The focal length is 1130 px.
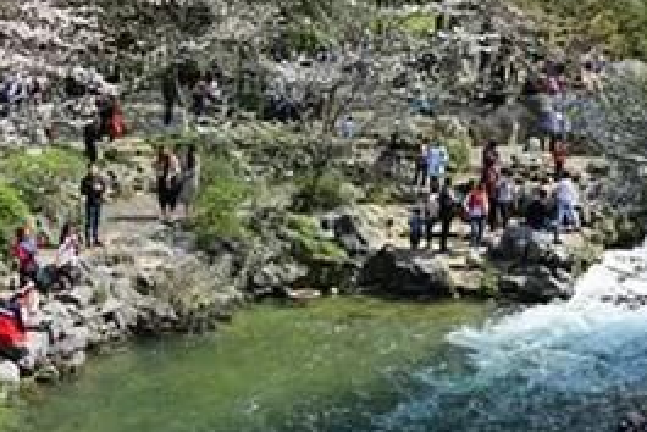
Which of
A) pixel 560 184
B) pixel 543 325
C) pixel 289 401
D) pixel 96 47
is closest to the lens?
pixel 289 401

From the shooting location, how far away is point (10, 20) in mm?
20422

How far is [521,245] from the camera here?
19.3 metres

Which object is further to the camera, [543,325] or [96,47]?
[96,47]

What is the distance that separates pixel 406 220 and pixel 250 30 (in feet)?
17.7

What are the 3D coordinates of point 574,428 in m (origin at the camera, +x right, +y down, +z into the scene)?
(2.96, 2.50, 13.04)

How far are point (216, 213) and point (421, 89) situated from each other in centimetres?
623

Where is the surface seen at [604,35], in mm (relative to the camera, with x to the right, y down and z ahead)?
(6636, -4255, 26580)

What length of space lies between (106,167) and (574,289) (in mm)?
8908

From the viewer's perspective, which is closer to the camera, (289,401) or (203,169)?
(289,401)

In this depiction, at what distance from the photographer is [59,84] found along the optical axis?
78.2 feet

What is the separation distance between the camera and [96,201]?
58.5 ft

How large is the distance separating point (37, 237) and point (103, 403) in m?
4.95

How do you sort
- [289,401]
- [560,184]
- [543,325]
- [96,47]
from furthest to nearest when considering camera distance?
[96,47], [560,184], [543,325], [289,401]

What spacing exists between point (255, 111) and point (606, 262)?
8.92m

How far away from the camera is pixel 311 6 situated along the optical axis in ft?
84.2

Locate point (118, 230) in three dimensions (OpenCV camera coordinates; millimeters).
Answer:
(-3416, 256, 18999)

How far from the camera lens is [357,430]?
1300cm

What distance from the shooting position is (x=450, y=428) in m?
13.0

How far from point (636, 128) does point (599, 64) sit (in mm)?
10354

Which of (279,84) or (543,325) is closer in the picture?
(543,325)

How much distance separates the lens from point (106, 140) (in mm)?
22356

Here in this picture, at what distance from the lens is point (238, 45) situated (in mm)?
23852
